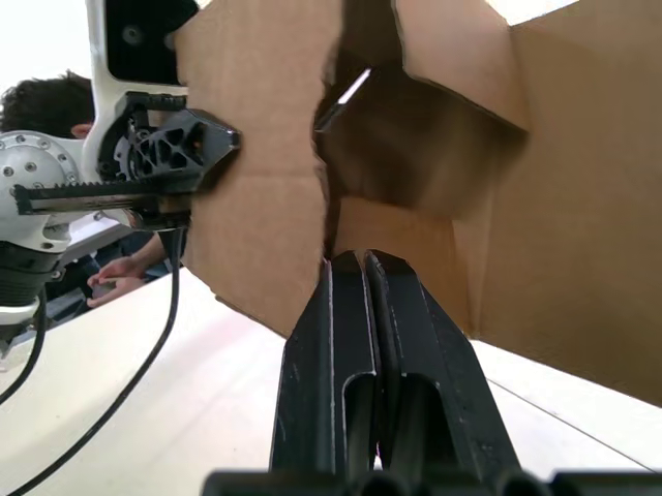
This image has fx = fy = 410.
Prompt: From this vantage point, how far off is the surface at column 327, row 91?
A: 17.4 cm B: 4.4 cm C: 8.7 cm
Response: C

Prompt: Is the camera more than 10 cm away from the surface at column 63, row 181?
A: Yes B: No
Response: A

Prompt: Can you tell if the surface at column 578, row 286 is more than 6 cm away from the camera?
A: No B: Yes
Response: B

